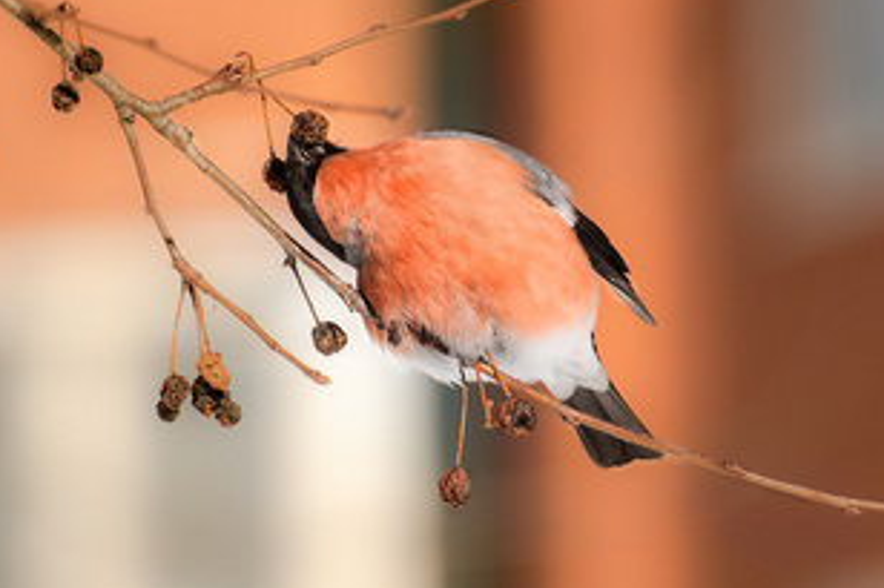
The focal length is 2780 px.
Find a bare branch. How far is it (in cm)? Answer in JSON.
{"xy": [187, 268], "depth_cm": 84.1}
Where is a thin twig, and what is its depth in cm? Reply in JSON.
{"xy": [828, 497], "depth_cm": 76.7}
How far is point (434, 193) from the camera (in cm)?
91.0
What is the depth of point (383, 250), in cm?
90.5
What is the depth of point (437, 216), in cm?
92.2
